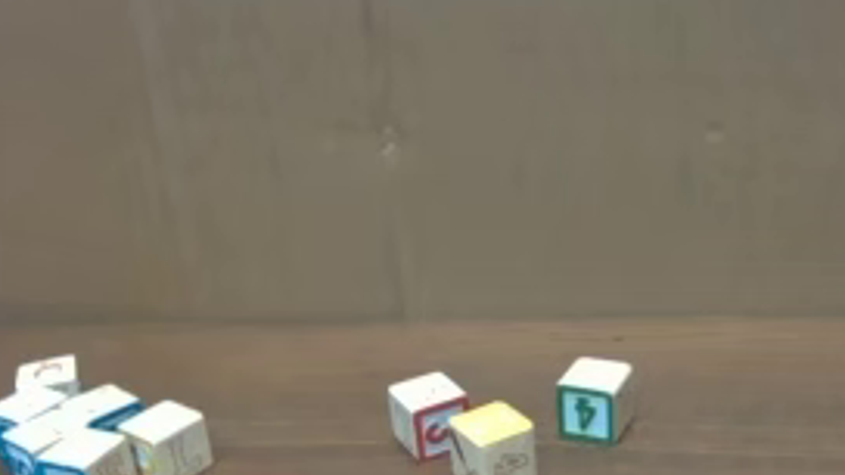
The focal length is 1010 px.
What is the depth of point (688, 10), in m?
0.548
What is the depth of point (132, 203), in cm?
65.3
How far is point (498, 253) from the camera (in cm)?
62.6
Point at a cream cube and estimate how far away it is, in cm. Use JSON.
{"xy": [166, 429], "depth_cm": 48.2}
